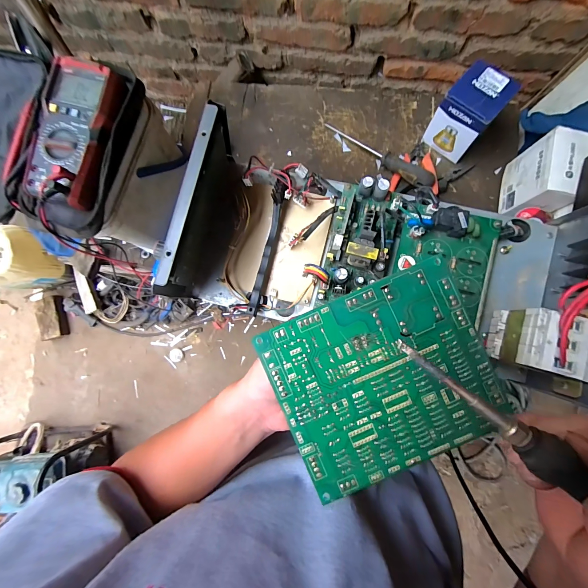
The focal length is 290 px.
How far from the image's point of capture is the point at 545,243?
351mm

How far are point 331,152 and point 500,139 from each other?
31.5 cm

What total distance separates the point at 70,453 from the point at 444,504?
1.305 m

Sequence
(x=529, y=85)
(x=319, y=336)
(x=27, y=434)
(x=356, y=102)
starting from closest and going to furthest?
1. (x=319, y=336)
2. (x=356, y=102)
3. (x=529, y=85)
4. (x=27, y=434)

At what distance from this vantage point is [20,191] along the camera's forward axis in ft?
1.137

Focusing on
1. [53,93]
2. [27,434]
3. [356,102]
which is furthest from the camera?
[27,434]

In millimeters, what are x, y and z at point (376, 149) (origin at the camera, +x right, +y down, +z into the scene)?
(159, -277, 549)

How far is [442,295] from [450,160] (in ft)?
1.515

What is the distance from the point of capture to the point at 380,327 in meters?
0.195

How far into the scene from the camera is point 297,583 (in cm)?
18.4

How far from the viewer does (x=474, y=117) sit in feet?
1.447

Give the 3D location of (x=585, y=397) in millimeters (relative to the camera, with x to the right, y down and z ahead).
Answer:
(268, 95, 263)

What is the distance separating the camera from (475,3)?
517 mm

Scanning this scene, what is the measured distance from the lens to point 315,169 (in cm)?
55.4

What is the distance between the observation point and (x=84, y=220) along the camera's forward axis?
14.16 inches

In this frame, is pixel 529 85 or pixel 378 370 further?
pixel 529 85

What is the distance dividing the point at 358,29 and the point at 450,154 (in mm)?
345

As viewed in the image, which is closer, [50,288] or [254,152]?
[254,152]

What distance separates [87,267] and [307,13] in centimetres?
65.9

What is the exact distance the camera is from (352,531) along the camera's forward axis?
22.1 cm

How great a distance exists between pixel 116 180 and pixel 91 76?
0.120 metres

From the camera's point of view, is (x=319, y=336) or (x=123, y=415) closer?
(x=319, y=336)

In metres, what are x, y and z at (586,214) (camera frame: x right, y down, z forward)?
(0.320, -0.087, 0.313)
